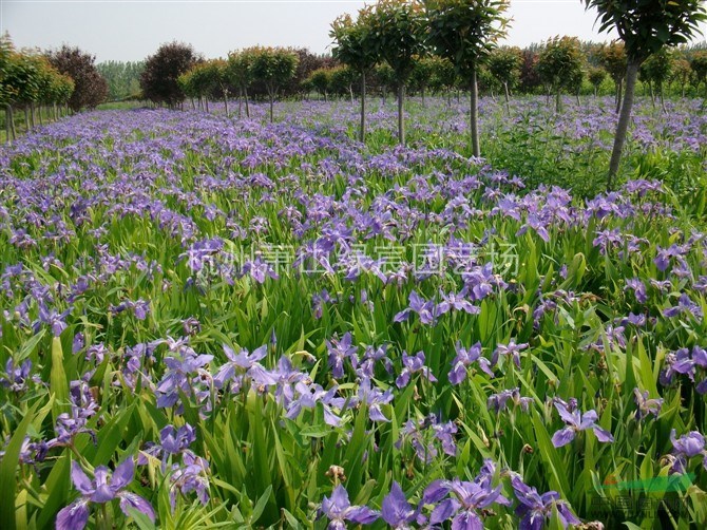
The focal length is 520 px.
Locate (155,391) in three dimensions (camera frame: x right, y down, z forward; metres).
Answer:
(-0.70, 0.45, 1.85)

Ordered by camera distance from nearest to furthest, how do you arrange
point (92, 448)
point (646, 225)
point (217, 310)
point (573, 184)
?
point (92, 448)
point (217, 310)
point (646, 225)
point (573, 184)

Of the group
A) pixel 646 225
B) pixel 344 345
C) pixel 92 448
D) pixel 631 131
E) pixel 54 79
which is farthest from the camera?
pixel 54 79

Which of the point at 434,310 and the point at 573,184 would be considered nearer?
the point at 434,310

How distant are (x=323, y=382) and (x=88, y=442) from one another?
3.61ft

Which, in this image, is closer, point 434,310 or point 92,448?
point 92,448

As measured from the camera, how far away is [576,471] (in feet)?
5.74

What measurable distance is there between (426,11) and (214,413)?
7945 mm

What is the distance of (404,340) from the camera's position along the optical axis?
2621 mm

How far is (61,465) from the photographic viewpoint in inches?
54.9

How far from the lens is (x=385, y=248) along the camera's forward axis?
3570 mm

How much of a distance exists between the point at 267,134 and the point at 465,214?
7.73 m

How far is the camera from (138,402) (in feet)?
6.33

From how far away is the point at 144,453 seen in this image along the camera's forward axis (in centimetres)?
154

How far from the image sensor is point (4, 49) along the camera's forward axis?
404 inches

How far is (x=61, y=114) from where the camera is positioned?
3922 centimetres

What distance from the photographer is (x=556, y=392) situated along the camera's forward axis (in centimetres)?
203

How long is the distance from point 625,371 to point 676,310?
1.77 ft

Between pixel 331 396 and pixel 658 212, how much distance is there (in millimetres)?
3875

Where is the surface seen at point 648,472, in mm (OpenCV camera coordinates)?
(910, 639, 1611)

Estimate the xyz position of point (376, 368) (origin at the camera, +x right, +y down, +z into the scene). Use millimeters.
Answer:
(102, 469, 2359)

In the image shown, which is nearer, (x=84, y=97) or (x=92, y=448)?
(x=92, y=448)

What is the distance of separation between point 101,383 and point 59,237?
2579 millimetres
